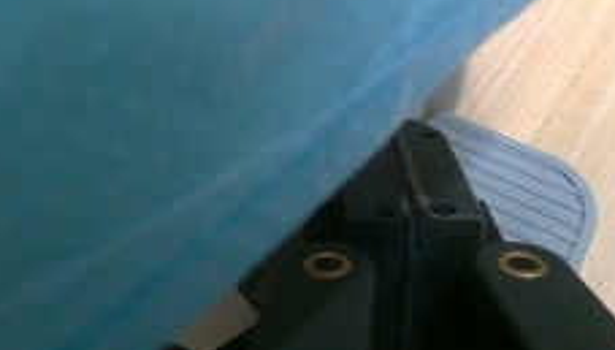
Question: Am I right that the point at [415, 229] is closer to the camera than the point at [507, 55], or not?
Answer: Yes.

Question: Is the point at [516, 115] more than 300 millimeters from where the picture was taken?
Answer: No.

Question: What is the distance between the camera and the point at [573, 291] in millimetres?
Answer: 62

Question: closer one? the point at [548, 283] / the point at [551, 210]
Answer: point at [548, 283]

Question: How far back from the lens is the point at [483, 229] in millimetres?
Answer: 74

